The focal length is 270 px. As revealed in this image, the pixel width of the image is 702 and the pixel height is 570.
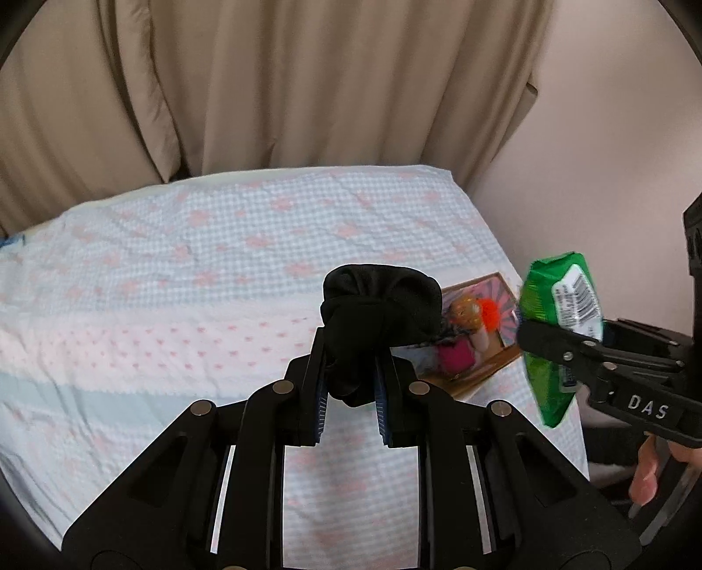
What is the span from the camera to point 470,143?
32.61 inches

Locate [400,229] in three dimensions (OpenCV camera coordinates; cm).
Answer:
(13.0, -11.0, 68.1)

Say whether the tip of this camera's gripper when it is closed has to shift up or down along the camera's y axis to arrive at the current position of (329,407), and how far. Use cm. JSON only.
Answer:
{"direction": "down", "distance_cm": 18.8}

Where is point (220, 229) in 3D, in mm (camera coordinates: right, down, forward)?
(-295, -98, 566)

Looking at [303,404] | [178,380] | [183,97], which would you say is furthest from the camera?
[183,97]

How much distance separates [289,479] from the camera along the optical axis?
32.0 cm

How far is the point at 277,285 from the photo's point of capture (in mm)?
531

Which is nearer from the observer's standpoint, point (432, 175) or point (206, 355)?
point (206, 355)

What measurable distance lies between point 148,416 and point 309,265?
45.1cm

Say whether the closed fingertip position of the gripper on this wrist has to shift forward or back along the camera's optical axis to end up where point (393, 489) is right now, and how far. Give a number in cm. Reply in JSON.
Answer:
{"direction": "forward", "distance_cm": 19.9}

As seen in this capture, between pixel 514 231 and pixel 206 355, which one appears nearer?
pixel 206 355

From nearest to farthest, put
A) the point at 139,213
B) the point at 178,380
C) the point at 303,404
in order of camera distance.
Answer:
the point at 303,404
the point at 178,380
the point at 139,213

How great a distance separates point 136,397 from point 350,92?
0.843 m

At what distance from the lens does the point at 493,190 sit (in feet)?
2.809

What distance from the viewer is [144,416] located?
0.314 meters

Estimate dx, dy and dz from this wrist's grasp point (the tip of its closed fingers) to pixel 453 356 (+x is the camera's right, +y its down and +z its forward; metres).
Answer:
(0.185, 0.114, 0.309)

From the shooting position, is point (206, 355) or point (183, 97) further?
point (183, 97)

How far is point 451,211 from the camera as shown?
764mm

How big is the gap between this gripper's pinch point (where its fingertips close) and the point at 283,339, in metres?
0.366

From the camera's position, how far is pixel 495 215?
869mm

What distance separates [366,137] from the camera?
0.715 m

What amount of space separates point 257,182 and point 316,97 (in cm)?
27.6

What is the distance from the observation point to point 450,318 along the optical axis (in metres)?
0.467

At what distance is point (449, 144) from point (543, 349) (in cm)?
91.0

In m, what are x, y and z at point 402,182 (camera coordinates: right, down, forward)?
(0.154, -0.265, 0.757)

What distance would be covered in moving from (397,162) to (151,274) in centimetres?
78.2

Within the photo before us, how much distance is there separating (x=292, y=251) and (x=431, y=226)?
15.07 inches
